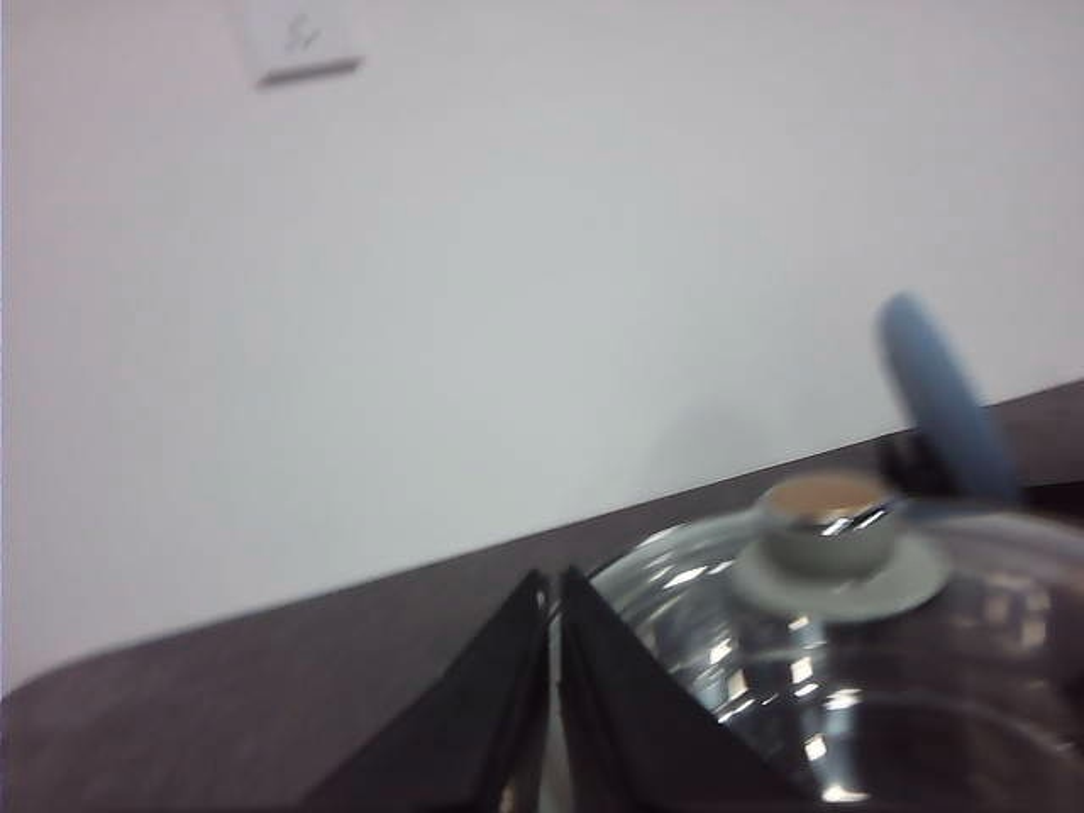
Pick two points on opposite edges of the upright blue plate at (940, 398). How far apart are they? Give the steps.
Actual size ≈ 4.8 cm
Opposite edges: (911, 426), (974, 389)
Size in pixels = √((974 − 911)² + (426 − 389)²) = 73 px
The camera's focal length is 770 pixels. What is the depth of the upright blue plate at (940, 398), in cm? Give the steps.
Distance from the camera = focal length × actual size / size in pixels = 770 × 4.8 / 73 = 50.6 cm
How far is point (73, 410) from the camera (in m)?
0.685
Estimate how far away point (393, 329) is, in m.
0.738
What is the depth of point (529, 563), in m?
0.749
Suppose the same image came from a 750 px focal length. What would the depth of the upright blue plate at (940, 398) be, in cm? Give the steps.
Distance from the camera = focal length × actual size / size in pixels = 750 × 4.8 / 73 = 49.3 cm
